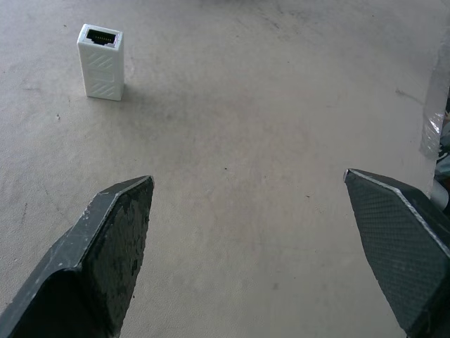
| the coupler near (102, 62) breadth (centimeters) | 2.2 |
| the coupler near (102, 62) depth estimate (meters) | 0.149 |
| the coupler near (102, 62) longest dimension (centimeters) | 4.0 |
